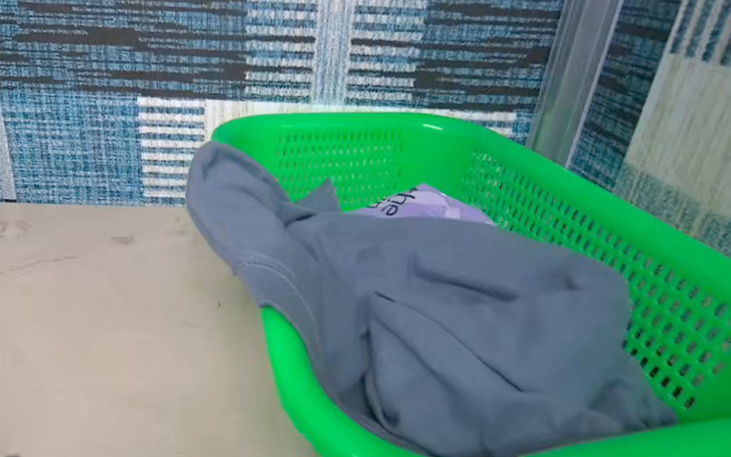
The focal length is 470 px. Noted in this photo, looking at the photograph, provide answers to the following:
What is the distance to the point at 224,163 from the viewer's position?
11.57 inches

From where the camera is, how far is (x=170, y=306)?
34.0 centimetres

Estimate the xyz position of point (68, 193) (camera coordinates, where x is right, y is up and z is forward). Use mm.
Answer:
(-328, 36, 466)

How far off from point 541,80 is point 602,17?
2.78 inches

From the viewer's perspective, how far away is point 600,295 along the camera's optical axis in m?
0.294

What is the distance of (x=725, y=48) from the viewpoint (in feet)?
1.249

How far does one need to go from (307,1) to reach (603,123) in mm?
292

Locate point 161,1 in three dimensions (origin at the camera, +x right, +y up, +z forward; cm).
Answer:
(-19.4, 20.2, 41.4)

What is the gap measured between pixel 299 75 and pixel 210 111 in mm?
98

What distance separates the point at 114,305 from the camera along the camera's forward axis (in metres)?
0.329

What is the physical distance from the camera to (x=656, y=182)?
1.423 ft

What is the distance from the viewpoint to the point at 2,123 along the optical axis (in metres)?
0.422

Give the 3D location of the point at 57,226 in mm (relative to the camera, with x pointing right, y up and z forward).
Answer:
(-298, 2, 406)

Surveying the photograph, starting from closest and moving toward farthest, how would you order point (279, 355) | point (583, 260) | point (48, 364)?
1. point (279, 355)
2. point (48, 364)
3. point (583, 260)

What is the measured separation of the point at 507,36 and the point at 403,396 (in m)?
0.382

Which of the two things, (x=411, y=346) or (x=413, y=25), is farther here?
(x=413, y=25)

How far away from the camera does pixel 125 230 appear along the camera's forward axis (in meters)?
0.419

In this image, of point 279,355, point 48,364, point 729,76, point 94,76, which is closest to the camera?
point 279,355

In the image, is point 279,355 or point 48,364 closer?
point 279,355

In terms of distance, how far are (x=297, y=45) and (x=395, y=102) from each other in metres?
0.116

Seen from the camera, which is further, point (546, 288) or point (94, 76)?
point (94, 76)

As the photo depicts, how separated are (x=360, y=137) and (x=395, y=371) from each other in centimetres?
28.9

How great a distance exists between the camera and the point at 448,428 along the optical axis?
9.10 inches
